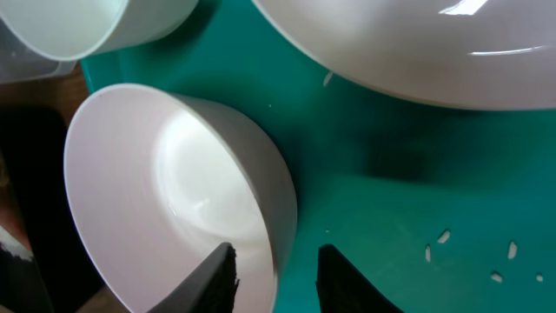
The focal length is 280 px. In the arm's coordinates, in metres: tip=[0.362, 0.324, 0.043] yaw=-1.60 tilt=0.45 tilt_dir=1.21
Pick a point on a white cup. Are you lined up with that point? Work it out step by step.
White cup: pixel (70, 29)
Where the gripper would land: (283, 247)
Offset right in the picture ≈ -0.115 m
Offset up in the picture ≈ 0.080 m
Picture right, in the arm's axes = (cos(yaw), sin(yaw)) = (cos(-1.60), sin(-1.60)) = (-0.029, -1.000)
Picture up, in the arm's axes = (-sin(yaw), cos(yaw)) = (1.000, -0.029)
Move = offset right × picture right + offset up × picture up = -0.115 × (-0.029, -1.000) + 0.080 × (1.000, -0.029) = (0.083, 0.113) m
New position = tip + move = (0.362, 0.324) + (0.083, 0.113) = (0.445, 0.437) m
Length of the move = √(0.083² + 0.113²) = 0.140 m
Lined up (within 0.02 m)? 0.140 ≥ 0.02, so no
